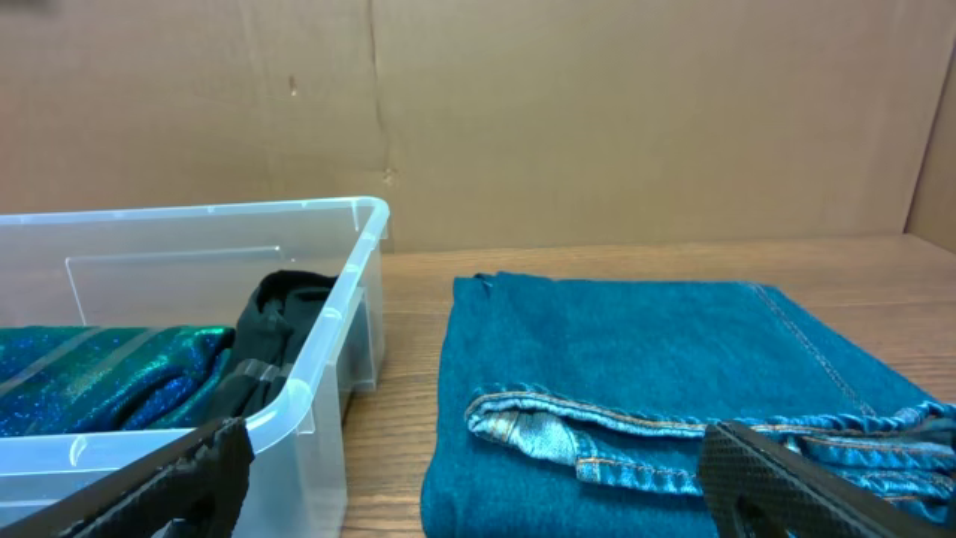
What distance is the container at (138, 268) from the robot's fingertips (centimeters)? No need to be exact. 44 centimeters from the fingertips.
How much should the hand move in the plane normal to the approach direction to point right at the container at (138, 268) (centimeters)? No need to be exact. In gripper coordinates, pointing the fingers straight at the container at (138, 268) calls for a shift of 30 centimeters to the left and 11 centimeters down.
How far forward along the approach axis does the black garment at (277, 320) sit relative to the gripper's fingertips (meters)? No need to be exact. Close to 0.19 meters.
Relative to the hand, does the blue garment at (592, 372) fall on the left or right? Pretty sure it's right.
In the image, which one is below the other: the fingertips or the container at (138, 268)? In the image, the fingertips are below the container at (138, 268).
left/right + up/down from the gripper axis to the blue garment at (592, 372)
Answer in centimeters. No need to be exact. In the gripper's frame, pointing the fingers straight at the blue garment at (592, 372) calls for a shift of 8 centimeters to the right and 13 centimeters down.
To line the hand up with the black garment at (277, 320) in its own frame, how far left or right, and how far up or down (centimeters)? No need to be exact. It's 13 centimeters to the left and 9 centimeters down.
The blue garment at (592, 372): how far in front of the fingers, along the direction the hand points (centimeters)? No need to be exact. 20 centimeters.
